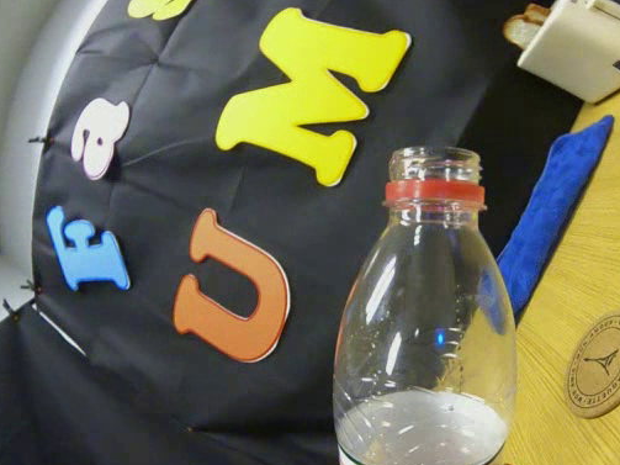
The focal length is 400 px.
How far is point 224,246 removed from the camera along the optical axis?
79.2 centimetres

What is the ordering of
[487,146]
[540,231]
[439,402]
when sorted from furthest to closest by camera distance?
[487,146], [540,231], [439,402]

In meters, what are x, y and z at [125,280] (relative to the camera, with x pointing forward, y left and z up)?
(0.921, 0.476, -0.106)

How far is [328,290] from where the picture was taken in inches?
27.82

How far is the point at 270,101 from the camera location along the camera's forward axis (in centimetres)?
73.5

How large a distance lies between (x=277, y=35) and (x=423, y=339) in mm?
809

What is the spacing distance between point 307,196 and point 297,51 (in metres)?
0.34

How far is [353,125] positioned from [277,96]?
169 mm

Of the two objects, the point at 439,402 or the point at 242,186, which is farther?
the point at 242,186

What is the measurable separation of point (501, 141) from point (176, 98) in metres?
0.69

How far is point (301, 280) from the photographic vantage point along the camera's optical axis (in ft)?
2.39

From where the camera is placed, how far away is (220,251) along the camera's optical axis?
798 mm

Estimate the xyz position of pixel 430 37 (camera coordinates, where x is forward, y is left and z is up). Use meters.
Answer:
(0.630, -0.183, 0.422)

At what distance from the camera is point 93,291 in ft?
3.24

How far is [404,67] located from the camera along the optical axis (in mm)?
647

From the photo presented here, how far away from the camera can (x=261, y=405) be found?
0.75m

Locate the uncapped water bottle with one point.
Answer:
(425, 378)

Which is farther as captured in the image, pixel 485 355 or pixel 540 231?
pixel 540 231
